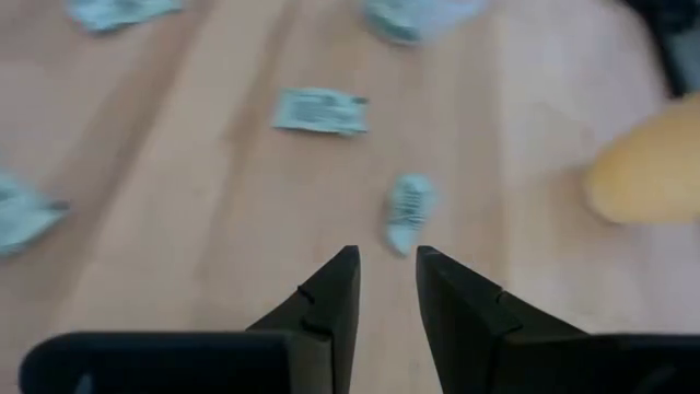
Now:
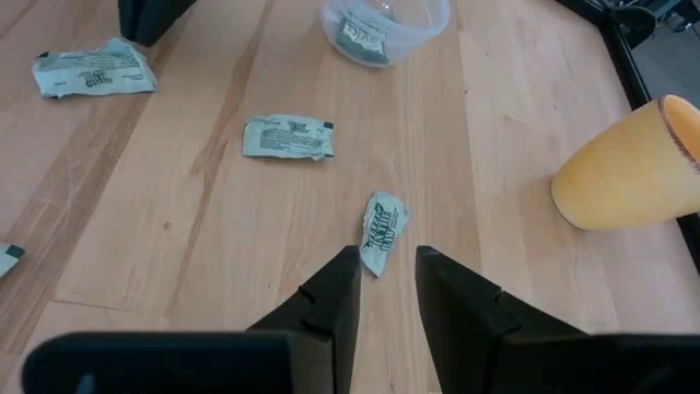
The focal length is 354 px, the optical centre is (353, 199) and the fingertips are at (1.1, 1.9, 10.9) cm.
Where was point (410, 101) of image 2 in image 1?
[442, 80]
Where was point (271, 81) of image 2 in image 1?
[304, 54]
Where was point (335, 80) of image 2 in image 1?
[367, 56]
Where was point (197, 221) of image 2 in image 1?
[228, 190]
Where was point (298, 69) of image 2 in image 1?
[330, 43]
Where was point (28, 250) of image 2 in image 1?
[75, 203]
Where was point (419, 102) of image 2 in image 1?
[451, 82]
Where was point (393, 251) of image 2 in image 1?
[420, 231]
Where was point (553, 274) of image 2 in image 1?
[580, 266]
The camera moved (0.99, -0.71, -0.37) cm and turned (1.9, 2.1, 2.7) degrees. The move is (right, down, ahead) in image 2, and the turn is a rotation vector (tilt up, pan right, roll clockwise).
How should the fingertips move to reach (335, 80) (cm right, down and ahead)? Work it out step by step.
Same point in image 1: (367, 56)
Lens distortion: small
Corrected for the turn = (367, 56) rotated by (-1.9, -2.1, -2.7) degrees = (348, 69)
Disparity in x = 348 − 335 = 13 px
Pixels from centre = 348 − 353 = -5 px
Depth = (focal length × move right − pixels from centre × move ahead) ÷ disparity = (354 × 0.99 − (-5) × (-0.37)) ÷ 13 = (350.46 − 1.85) ÷ 13 = 348.61 ÷ 13 = 26.8 cm
Right of the camera = (x − centre x) × depth ÷ focal length = (335 − 353) × 26.8 ÷ 354 = -1.4 cm
Down from the camera = (y − centre y) × depth ÷ focal length = (80 − 199) × 26.8 ÷ 354 = -9.0 cm
Offset = (right, down, depth) − fingertips = (-1.4, -9.0, 26.8) − (1.1, 1.9, 10.9) = (-2.5, -10.9, 15.9) cm
If I closed now, would that point be between the fingertips? no
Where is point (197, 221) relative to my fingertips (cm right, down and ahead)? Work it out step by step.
Same point in image 1: (228, 190)
Lens distortion: small
Corrected for the turn = (228, 190) rotated by (-1.9, -2.1, -2.7) degrees = (213, 208)
Disparity in x = 213 − 197 = 16 px
Pixels from centre = 213 − 353 = -140 px
Depth = (focal length × move right − pixels from centre × move ahead) ÷ disparity = (354 × 0.99 − (-140) × (-0.37)) ÷ 16 = (350.46 − 51.8) ÷ 16 = 298.66 ÷ 16 = 18.7 cm
Right of the camera = (x − centre x) × depth ÷ focal length = (197 − 353) × 18.7 ÷ 354 = -8.2 cm
Down from the camera = (y − centre y) × depth ÷ focal length = (221 − 199) × 18.7 ÷ 354 = 1.2 cm
Offset = (right, down, depth) − fingertips = (-8.2, 1.2, 18.7) − (1.1, 1.9, 10.9) = (-9.3, -0.7, 7.8) cm
If I closed now, would that point be between the fingertips? no
